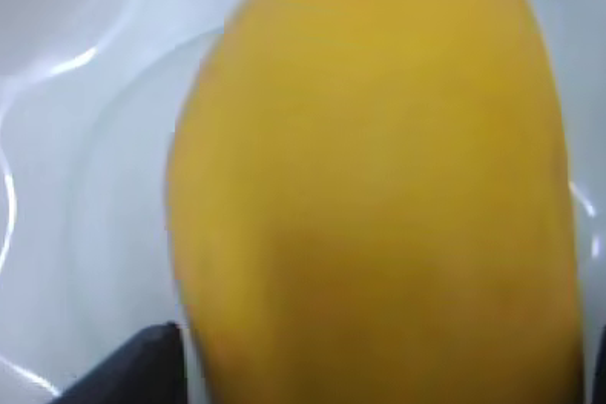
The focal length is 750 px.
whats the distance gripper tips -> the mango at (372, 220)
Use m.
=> approximately 0.041 m
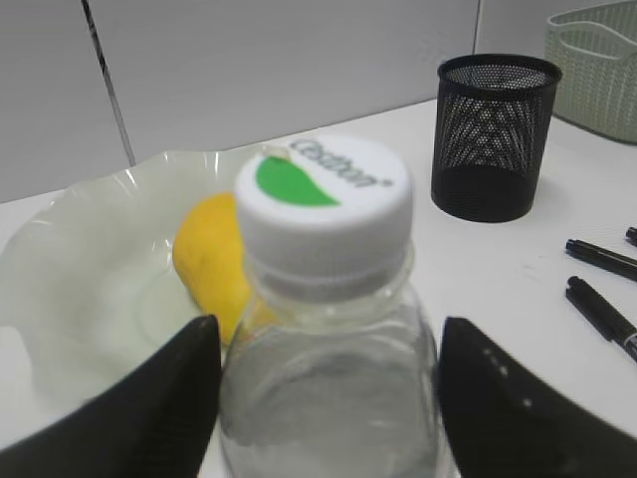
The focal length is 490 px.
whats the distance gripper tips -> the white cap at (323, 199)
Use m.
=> approximately 0.057 m
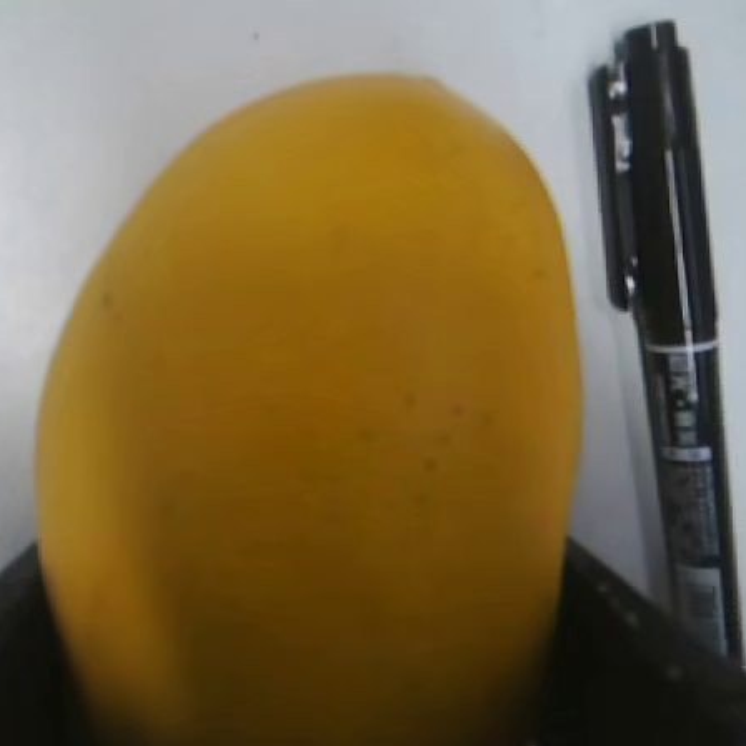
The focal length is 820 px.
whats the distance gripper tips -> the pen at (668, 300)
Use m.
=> approximately 0.073 m
